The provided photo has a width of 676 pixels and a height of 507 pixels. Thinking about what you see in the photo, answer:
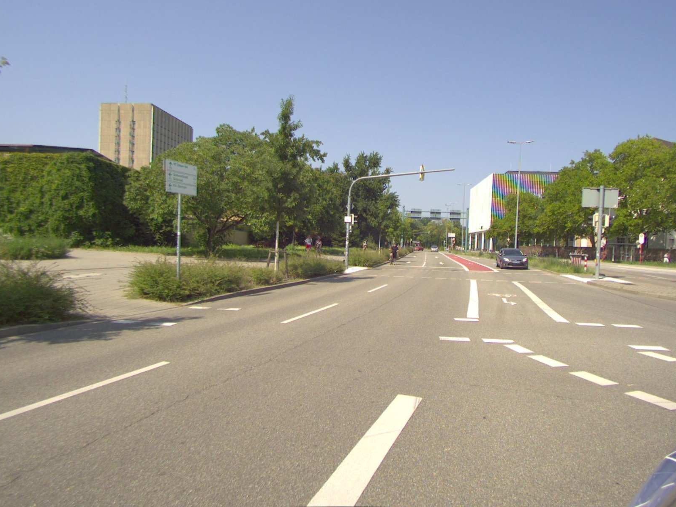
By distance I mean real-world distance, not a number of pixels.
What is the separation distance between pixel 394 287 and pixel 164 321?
28.2 feet

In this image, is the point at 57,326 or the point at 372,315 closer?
the point at 57,326

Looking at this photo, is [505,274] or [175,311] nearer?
[175,311]

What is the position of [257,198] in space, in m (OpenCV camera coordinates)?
(-2.97, -1.97, 15.65)

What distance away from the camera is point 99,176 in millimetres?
27723

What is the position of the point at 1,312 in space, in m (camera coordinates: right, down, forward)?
(-5.31, 0.89, 6.67)

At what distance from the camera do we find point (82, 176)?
87.4 feet

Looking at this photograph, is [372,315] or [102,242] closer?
[372,315]

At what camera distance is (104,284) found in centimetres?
1178

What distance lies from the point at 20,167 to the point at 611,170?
6884cm

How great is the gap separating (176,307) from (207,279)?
1737mm

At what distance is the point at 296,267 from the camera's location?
1693 cm

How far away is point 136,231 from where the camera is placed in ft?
107

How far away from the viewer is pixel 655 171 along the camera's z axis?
177 feet

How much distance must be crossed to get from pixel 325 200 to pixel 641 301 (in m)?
28.9

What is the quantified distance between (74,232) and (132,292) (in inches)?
768

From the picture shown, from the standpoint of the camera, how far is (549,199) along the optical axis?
240 ft

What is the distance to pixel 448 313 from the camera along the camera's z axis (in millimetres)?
9333

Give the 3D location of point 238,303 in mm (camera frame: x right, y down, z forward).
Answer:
(-2449, 1167, 10332)

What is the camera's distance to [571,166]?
3007 inches

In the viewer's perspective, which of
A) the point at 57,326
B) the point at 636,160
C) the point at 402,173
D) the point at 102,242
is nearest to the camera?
the point at 57,326

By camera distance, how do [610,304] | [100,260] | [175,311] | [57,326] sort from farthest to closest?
1. [100,260]
2. [610,304]
3. [175,311]
4. [57,326]

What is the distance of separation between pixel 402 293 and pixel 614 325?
6017 millimetres
